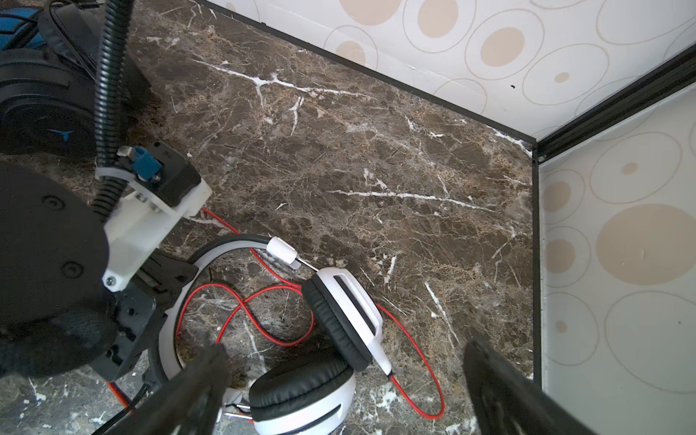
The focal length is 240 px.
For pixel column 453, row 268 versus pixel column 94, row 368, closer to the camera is pixel column 94, row 368.
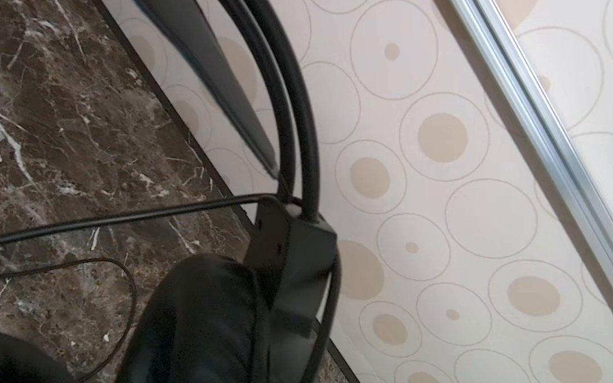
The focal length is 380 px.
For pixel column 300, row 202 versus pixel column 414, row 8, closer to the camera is pixel column 300, row 202.
